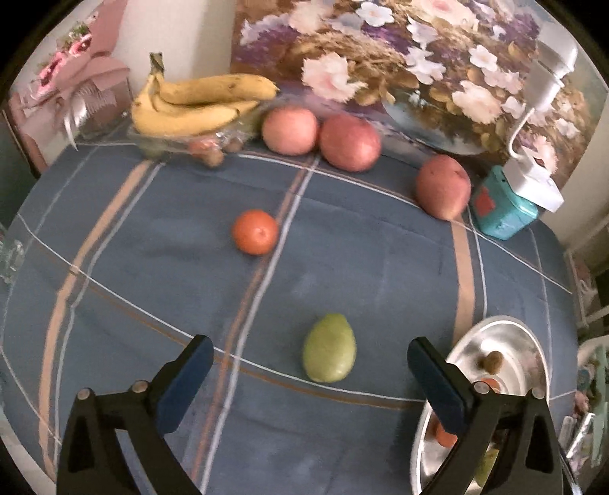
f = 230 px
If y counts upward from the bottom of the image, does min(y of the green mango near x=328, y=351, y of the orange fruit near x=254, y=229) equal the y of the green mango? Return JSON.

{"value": "yes"}

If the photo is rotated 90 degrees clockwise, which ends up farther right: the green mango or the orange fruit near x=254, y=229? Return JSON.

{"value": "the orange fruit"}

